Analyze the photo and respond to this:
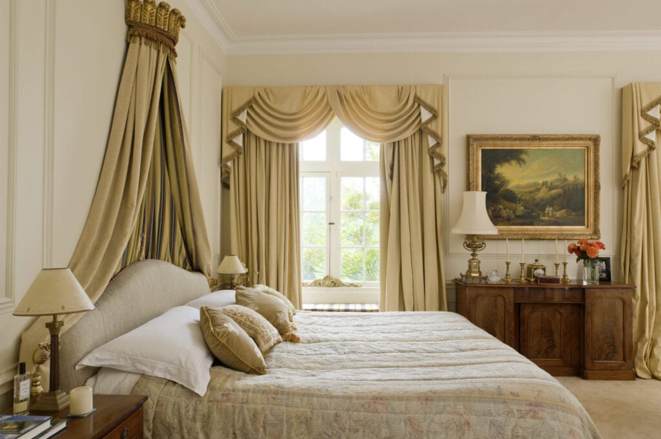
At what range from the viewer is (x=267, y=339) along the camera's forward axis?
2.58 m

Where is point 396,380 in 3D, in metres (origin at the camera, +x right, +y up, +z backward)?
(0.30, -0.74, -2.16)

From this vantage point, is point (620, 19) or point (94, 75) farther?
point (620, 19)

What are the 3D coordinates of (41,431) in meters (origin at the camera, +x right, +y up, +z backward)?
(-0.89, -0.66, -1.46)

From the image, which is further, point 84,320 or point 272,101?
point 272,101

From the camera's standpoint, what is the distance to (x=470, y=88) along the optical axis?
4520mm

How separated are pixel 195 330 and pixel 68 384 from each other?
58 centimetres

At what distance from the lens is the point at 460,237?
4.52 metres

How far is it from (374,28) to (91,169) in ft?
9.54

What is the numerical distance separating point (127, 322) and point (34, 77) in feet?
3.94

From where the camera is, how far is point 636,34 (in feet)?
14.3

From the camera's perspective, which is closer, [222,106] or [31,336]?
[31,336]

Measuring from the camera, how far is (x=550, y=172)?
4453mm

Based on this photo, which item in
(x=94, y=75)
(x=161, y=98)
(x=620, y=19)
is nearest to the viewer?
(x=94, y=75)

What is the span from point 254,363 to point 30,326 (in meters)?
0.95

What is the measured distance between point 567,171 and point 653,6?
147cm

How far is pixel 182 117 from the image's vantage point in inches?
121

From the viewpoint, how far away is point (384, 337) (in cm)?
293

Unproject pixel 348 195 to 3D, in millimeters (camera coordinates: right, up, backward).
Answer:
(179, 237, -4762)

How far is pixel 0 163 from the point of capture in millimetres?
1772

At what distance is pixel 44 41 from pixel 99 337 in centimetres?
131

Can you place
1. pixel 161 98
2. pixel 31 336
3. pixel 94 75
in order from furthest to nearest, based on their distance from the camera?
1. pixel 161 98
2. pixel 94 75
3. pixel 31 336

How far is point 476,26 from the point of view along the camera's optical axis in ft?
13.9
